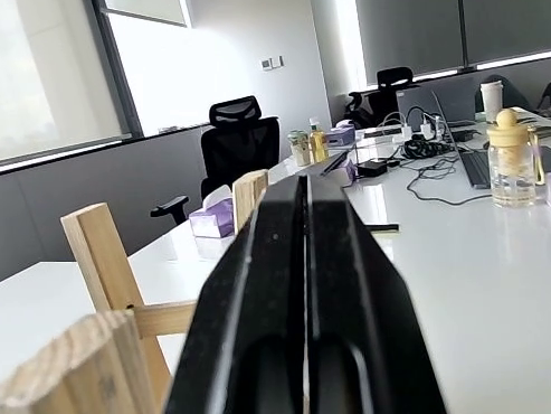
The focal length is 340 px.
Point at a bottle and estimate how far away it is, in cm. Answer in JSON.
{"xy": [514, 153], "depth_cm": 65.0}
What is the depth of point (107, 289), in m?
0.239
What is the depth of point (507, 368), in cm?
32.6
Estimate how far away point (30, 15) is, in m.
1.554
